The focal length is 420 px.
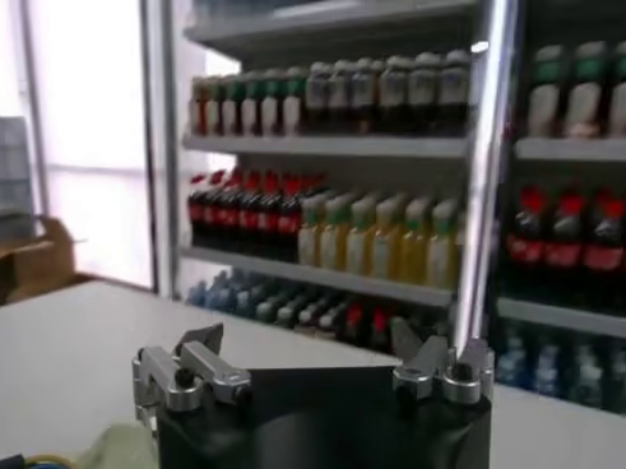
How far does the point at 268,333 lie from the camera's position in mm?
553

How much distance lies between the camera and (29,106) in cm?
285.0

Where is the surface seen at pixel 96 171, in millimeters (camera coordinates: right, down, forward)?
(-1446, -420, 2762)

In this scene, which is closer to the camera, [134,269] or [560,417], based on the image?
[560,417]

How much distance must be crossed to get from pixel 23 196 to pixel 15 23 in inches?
45.50

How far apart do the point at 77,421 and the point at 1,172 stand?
121.70 inches

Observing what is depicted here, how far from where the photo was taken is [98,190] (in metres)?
2.78

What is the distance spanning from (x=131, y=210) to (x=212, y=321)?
2.35 metres

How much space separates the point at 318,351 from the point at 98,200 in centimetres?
273.2

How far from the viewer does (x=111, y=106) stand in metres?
2.61

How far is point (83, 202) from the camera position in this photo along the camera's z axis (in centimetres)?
287.4

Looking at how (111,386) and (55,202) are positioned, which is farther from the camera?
(55,202)

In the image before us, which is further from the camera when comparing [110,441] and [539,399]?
[539,399]

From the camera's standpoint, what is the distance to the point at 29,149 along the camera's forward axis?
287.0 centimetres

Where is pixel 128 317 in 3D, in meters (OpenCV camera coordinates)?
(-0.260, 0.117, 0.582)

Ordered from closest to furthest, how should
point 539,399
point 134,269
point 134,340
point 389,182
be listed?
point 539,399 < point 134,340 < point 389,182 < point 134,269

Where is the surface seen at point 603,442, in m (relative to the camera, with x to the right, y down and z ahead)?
(0.256, 0.184, 0.377)

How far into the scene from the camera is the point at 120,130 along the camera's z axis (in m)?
2.61

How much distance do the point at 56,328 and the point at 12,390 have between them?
137 millimetres

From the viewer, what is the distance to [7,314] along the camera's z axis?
22.90 inches

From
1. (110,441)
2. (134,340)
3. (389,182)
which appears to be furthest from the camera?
(389,182)

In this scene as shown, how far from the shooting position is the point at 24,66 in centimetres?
281.6

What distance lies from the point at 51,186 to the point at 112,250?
726 mm
